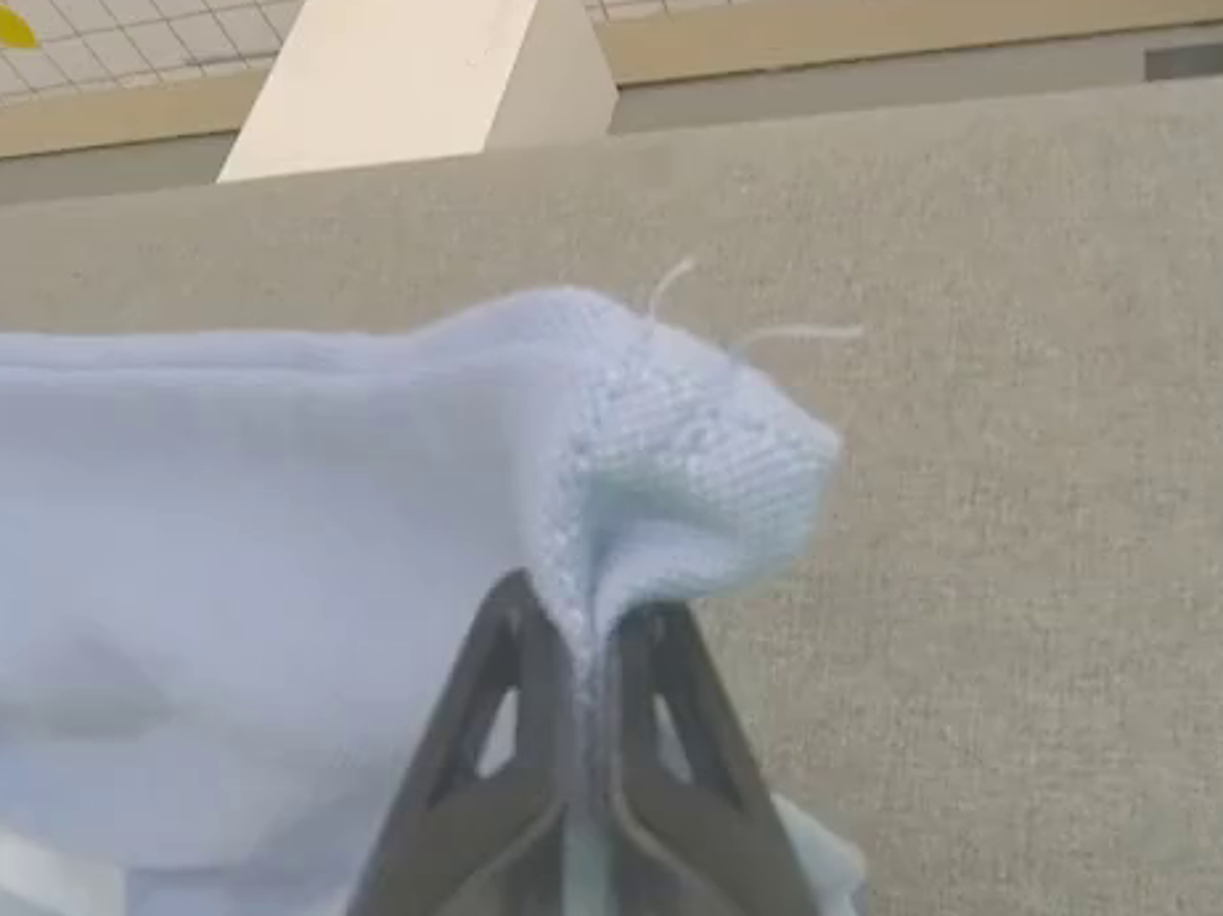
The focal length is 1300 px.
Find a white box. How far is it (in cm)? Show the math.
Pixel: (438, 59)
Edge pixels: (267, 80), (598, 38)
Size in pixels = √((598 - 267)² + (80 - 38)²) = 334 px
Physical size ≈ 23.8 cm
Distance = focal length × physical size / size in pixels = 1300 × 23.8 / 334 = 92.6 cm
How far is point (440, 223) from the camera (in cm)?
46.4
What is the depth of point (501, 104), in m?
0.831
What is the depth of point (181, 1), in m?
1.034
